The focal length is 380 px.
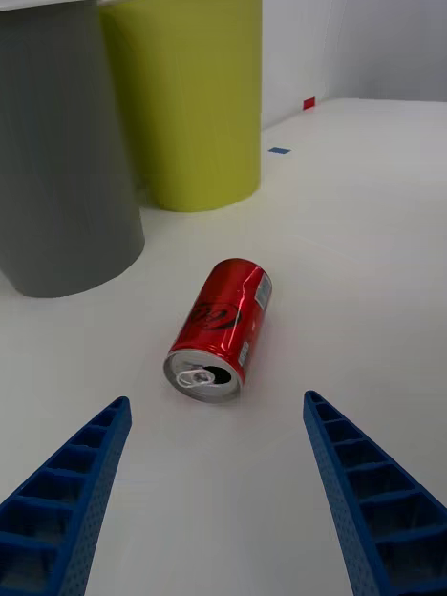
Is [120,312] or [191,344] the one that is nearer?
[191,344]

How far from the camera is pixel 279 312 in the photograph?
12.38 inches

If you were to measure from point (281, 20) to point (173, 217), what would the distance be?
16.99 inches

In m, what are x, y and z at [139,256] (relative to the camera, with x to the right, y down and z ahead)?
(-0.094, -0.047, 0.422)

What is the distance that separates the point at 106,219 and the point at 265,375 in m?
0.22

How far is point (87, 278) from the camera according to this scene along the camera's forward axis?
14.81 inches

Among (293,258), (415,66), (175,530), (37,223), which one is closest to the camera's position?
(175,530)

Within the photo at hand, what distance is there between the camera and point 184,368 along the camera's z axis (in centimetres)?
23.7

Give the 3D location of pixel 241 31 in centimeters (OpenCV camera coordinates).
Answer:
(1.8, -26.7, 37.3)

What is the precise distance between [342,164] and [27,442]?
50.7 centimetres

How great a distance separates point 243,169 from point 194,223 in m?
0.09

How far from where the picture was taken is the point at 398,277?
32.8cm

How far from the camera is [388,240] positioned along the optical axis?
14.73 inches

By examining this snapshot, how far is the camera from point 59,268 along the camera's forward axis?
360mm

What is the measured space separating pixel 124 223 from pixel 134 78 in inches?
5.99

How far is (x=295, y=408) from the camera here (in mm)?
242

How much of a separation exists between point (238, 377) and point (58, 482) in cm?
13.6

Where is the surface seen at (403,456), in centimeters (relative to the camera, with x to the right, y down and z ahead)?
(10.0, 8.8, 20.8)

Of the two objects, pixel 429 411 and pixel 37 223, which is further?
pixel 37 223

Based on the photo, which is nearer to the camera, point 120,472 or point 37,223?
point 120,472

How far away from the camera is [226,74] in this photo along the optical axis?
38.9 centimetres

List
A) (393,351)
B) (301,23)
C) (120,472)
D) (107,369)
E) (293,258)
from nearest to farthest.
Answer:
(120,472)
(393,351)
(107,369)
(293,258)
(301,23)

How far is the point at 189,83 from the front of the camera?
38.2 centimetres
